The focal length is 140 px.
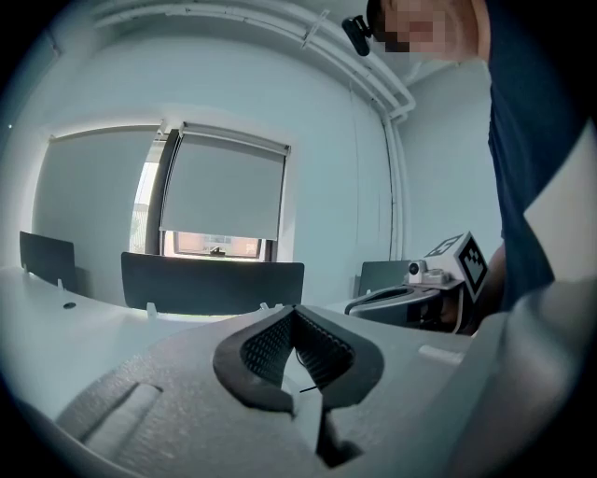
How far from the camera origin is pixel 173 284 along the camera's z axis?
17.02 inches

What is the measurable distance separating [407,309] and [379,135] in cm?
189.5

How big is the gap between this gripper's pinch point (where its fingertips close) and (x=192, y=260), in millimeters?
550

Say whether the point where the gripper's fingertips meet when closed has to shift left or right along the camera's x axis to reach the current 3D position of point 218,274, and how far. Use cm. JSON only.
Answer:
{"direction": "left", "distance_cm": 32.3}

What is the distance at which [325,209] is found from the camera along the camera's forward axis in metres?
0.872

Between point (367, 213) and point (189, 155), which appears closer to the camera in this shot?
point (189, 155)

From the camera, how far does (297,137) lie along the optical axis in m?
0.842

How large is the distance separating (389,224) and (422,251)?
462 mm

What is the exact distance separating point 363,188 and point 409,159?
96.4 cm

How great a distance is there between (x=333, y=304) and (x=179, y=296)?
0.816m

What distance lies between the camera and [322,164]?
2.870 ft

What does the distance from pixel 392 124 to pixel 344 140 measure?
1151 millimetres

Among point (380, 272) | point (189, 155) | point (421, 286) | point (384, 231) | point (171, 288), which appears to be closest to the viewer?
point (421, 286)

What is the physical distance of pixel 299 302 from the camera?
26.31 inches

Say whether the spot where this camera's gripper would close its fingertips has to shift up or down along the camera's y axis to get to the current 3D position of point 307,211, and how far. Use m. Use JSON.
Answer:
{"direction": "up", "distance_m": 0.207}

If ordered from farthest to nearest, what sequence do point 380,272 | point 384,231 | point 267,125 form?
1. point 384,231
2. point 380,272
3. point 267,125

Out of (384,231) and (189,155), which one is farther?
(384,231)

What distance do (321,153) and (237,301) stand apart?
1004mm

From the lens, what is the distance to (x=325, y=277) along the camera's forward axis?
33.67 inches

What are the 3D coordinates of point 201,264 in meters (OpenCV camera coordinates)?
(-0.373, 0.105, 0.485)

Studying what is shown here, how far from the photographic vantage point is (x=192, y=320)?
1.492ft

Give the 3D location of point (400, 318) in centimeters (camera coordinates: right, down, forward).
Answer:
(9.1, 7.2, 9.8)

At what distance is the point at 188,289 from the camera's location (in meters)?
0.460

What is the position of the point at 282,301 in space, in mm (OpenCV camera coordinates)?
(-71, 298, 629)

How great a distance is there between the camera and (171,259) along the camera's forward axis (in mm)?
432

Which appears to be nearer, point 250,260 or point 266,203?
point 266,203

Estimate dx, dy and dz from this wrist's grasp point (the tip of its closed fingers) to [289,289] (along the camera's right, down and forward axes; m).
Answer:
(-0.044, 0.194, 0.535)
